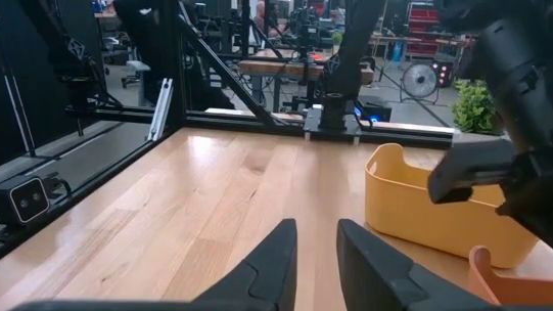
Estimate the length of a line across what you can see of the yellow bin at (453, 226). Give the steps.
Real span: about 20.4 cm
Edge pixels: (366, 178), (532, 248)
Span in the image = sqrt((532 - 366)^2 + (248 - 178)^2) = 180 px
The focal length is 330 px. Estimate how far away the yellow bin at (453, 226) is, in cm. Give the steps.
Distance from the camera = focal length * real span / span in the image = 330 * 20.4 / 180 = 37.4 cm
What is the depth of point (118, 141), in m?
0.683
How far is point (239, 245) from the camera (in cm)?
39.3
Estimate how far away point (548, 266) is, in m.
0.399
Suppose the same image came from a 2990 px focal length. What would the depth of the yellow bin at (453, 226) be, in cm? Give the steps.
Distance from the camera = focal length * real span / span in the image = 2990 * 20.4 / 180 = 338.9 cm
